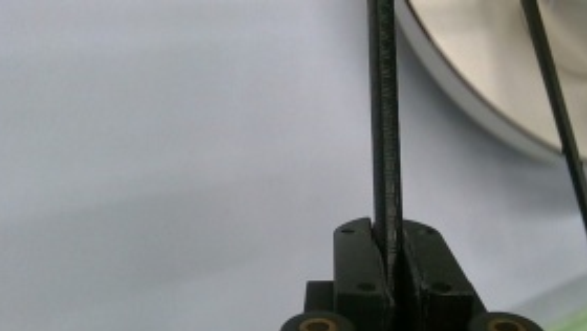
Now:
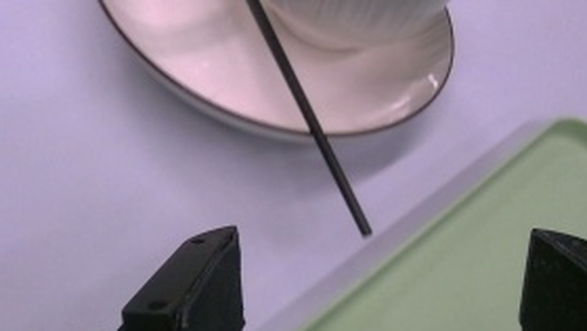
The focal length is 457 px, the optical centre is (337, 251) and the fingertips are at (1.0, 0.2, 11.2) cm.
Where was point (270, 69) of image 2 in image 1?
[512, 73]
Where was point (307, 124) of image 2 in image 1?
[560, 140]
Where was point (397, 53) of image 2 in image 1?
out of view
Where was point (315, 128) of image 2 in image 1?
[570, 146]
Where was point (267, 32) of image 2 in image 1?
[535, 33]
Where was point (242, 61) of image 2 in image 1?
[485, 60]
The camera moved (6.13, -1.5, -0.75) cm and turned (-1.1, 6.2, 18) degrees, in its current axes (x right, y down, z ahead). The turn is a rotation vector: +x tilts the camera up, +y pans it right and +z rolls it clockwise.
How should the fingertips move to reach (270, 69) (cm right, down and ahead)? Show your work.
In image 1: (512, 73)
Lens distortion: small
Corrected for the turn = (512, 73) rotated by (1.1, -6.2, -18) degrees = (397, 31)
Parallax in x = 397 - 270 = 127 px
Pixels from centre = 397 - 337 = 60 px
Depth = (focal length * move right - pixels from centre * move ahead) / parallax = (457 * 6.13 - 60 * (-0.75)) / 127 = (2801.41 - (-45)) / 127 = 2846.41 / 127 = 22.4 cm
Right of the camera = (x - centre x) * depth / focal length = (270 - 337) * 22.4 / 457 = -3.3 cm
Down from the camera = (y - centre y) * depth / focal length = (69 - 251) * 22.4 / 457 = -8.9 cm
From the fingertips = (right, down, depth) - fingertips = (-3.3, -8.9, 22.4) - (1.0, 0.2, 11.2) = (-4.3, -9.1, 11.2) cm
Is that point where the fingertips would close? no
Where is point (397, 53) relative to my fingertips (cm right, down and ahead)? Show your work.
In image 1: out of view, so can't triangulate
Depth: about 25.0 cm
Right of the camera = (x - centre x) * depth / focal length = (397 - 337) * 25.0 / 457 = 3.3 cm
Down from the camera = (y - centre y) * depth / focal length = (53 - 251) * 25.0 / 457 = -10.8 cm
From the fingertips = (right, down, depth) - fingertips = (3.3, -10.8, 25.0) - (1.0, 0.2, 11.2) = (2.3, -11.0, 13.8) cm
Is that point where the fingertips would close? no
